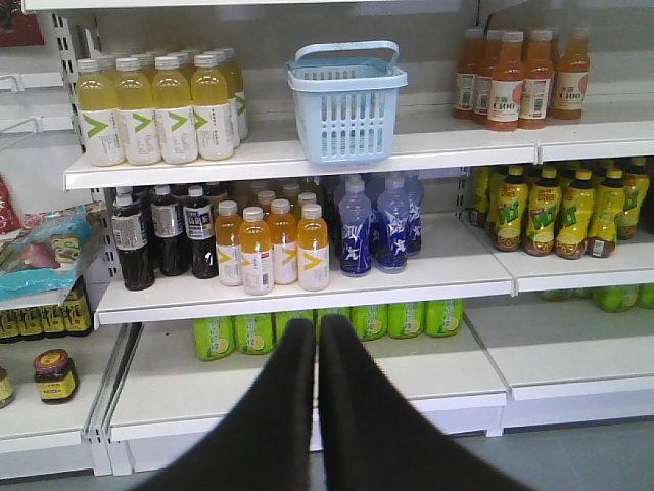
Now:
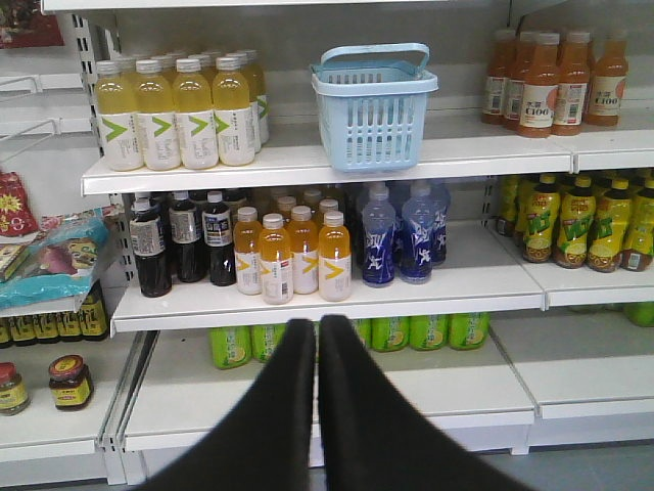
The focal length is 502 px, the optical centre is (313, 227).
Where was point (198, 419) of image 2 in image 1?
[182, 409]
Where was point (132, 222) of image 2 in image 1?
[114, 217]
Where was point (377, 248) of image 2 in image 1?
[354, 238]
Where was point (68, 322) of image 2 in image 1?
[53, 318]
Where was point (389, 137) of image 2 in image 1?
[362, 131]
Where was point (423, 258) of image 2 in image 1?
[398, 248]
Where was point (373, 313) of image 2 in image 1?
[352, 301]
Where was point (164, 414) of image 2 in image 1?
[148, 405]
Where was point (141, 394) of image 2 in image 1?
[126, 386]
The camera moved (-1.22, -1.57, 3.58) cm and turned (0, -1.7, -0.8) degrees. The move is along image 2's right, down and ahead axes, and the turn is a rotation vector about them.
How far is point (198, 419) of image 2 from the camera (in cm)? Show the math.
Match in image 1: (182, 409)
Lens distortion: small
With the camera's turn undone = (182, 409) rotated by (0, 1.7, 0.8) degrees = (195, 406)
Disparity in y = 406 - 419 = -13 px
Pixels from centre = 406 - 227 = 179 px
Depth = (focal length * move down - pixels from centre * move ahead) / disparity = (502 * (-1.57) - 179 * 3.58) / (-13) = (-788.14 - 640.82) / (-13) = -1428.96 / (-13) = 109.9 cm
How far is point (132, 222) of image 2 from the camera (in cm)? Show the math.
Match in image 1: (114, 217)
Lens distortion: small
With the camera's turn undone = (114, 217) rotated by (0, 1.7, 0.8) degrees = (131, 214)
Disparity in y = 214 - 222 = -8 px, too small to triangulate
Depth by eye ~ 102.1 cm
